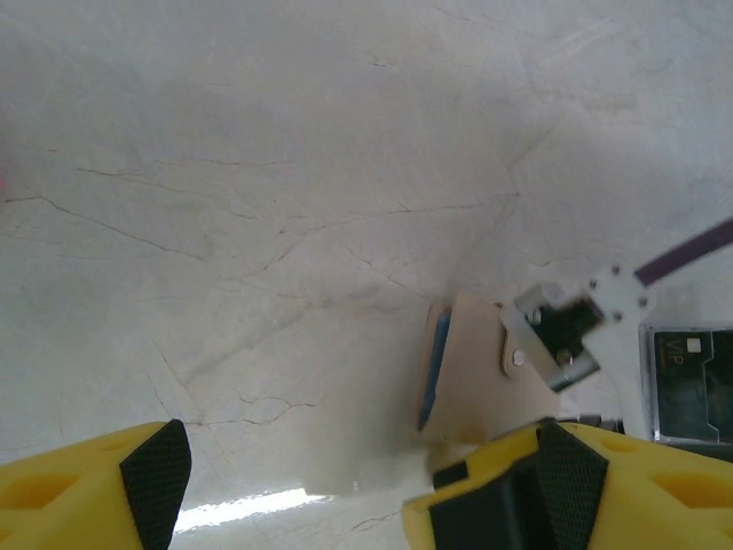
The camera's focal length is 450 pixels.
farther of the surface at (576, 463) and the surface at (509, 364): The surface at (509, 364)
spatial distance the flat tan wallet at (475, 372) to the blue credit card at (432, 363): 3.0 centimetres
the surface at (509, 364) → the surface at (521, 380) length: 1.7 centimetres
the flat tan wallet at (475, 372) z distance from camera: 26.1 centimetres
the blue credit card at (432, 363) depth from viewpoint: 25.1 centimetres
